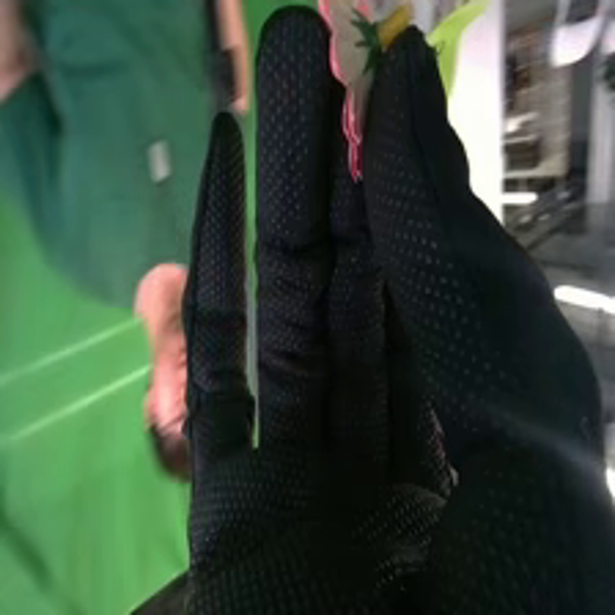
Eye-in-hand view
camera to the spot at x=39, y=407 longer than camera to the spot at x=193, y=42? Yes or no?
Yes

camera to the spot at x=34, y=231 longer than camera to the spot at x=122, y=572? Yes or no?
No

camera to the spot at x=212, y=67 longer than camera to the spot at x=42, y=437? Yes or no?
No

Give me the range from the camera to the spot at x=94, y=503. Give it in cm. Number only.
118.2

